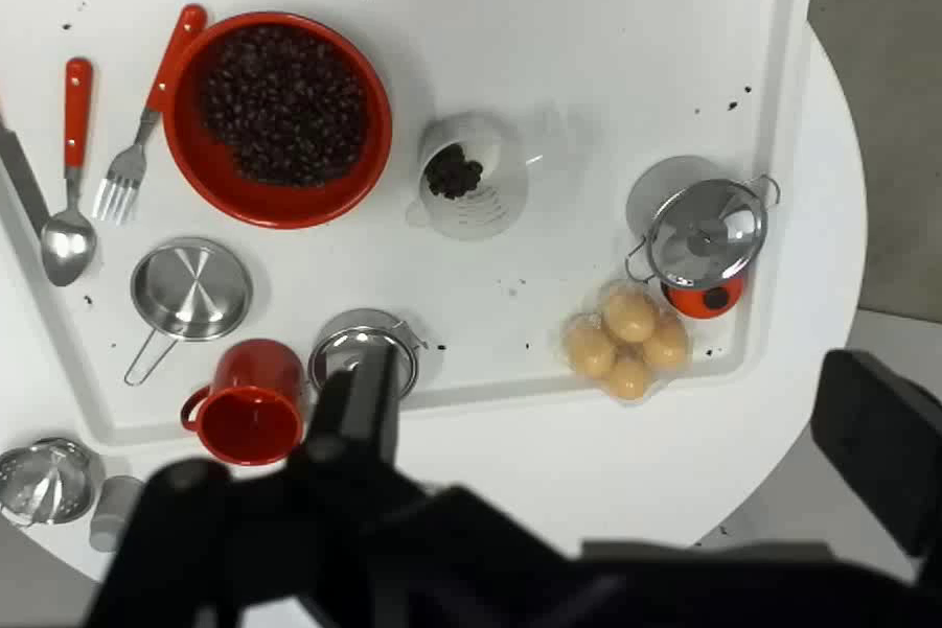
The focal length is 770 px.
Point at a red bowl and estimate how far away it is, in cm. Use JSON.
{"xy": [250, 199], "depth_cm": 59.4}
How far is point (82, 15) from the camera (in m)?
0.552
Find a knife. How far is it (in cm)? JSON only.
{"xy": [2, 140], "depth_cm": 59.3}
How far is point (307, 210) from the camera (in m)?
0.593
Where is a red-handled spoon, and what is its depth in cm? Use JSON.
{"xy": [75, 146], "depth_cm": 59.5}
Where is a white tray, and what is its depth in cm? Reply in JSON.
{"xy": [523, 27], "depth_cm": 57.5}
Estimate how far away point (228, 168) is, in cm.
59.6
